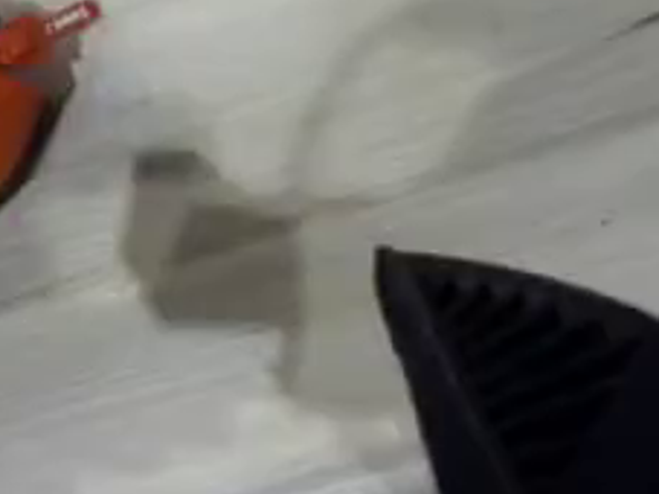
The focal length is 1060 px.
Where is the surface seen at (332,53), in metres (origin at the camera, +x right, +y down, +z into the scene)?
(0.001, -0.067, 0.374)

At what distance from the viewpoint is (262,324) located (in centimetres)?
38.3

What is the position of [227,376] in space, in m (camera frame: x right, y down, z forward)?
(-0.037, 0.046, 0.385)

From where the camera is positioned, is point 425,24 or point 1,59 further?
point 425,24

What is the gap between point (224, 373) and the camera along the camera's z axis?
1.262ft

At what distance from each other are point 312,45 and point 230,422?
13.7 cm

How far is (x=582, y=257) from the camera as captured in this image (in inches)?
14.83

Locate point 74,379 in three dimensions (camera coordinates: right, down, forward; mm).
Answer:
(-94, 49, 386)

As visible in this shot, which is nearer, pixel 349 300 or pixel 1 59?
pixel 1 59

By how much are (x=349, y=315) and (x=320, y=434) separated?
44 mm

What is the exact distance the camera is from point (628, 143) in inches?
14.69

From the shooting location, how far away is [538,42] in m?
0.37

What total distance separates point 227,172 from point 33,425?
4.70 inches

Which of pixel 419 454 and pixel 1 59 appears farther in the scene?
pixel 419 454

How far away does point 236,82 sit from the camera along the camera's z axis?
1.233 ft

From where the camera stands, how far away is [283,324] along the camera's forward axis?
382mm

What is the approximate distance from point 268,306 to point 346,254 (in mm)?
33

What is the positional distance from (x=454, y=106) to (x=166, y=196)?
0.10 m

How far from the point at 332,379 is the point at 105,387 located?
82mm

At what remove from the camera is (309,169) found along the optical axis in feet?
1.24

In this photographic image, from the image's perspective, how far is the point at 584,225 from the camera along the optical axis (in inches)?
14.79
